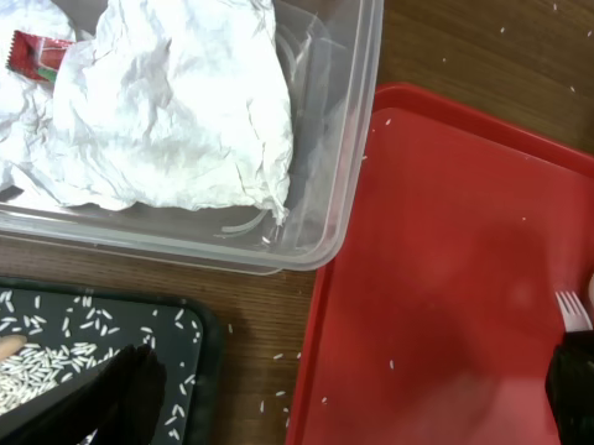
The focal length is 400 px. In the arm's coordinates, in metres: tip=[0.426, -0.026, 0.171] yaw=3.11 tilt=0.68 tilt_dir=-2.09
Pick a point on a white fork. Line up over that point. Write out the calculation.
White fork: pixel (573, 313)
Going straight down, the gripper lands at: (257, 307)
Gap right in the image ~ 0.272 m
Gap up in the image ~ -0.010 m
Image right, in the arm's axes = (cos(yaw), sin(yaw)) = (cos(3.11), sin(3.11)) = (-1.000, 0.032)
Image up, in the arm's axes = (-sin(yaw), cos(yaw)) = (-0.032, -1.000)
Move = gap right * image right + gap up * image up = 0.272 * (-1.000, 0.032) + (-0.010) * (-0.032, -1.000) = (-0.272, 0.019) m
Target = tip + move = (0.426, -0.026) + (-0.272, 0.019) = (0.154, -0.007) m
Length of the move = sqrt((-0.272)**2 + 0.019**2) = 0.273 m
Lined up already (within 0.02 m)? 0.273 >= 0.02, so no
